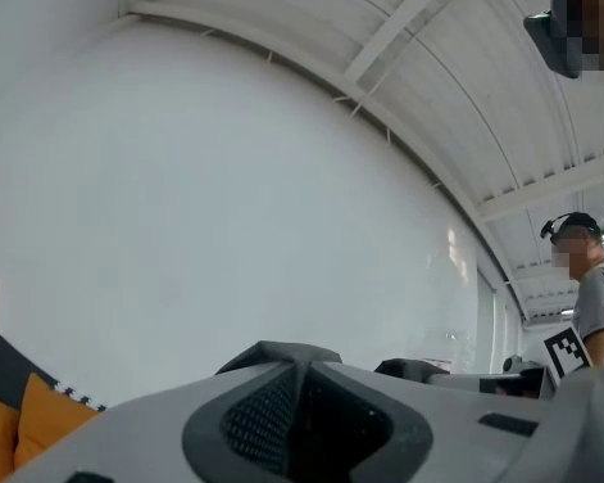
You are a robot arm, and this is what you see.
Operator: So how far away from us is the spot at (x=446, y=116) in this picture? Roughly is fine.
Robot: approximately 4 feet
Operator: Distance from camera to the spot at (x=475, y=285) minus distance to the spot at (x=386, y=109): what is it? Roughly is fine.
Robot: approximately 1 foot
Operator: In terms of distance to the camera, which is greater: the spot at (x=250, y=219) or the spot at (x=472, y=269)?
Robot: the spot at (x=472, y=269)
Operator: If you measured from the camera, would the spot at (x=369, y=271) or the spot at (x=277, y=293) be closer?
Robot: the spot at (x=277, y=293)
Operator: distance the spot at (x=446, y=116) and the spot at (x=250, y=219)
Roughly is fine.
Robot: approximately 6 feet
